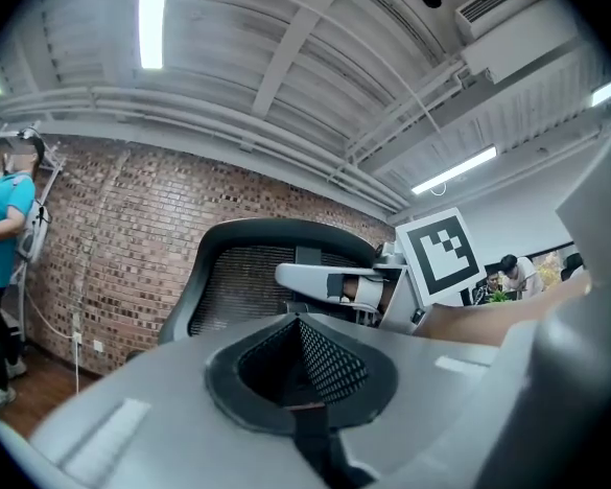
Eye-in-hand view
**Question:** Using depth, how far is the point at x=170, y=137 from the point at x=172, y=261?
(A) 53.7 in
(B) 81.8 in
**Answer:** A

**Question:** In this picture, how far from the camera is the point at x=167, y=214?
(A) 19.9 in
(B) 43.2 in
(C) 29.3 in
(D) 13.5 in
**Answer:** B

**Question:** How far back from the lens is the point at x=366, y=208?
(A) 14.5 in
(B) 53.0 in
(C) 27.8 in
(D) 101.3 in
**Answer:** D

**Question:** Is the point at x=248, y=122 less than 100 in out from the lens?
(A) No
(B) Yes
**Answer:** B

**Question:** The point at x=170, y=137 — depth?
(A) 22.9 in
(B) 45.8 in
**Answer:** B

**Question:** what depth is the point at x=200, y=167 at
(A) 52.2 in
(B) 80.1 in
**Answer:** A

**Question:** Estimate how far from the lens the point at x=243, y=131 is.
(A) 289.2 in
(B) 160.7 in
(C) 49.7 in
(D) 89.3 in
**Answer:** C

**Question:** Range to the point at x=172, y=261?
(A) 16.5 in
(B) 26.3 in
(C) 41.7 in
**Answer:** C

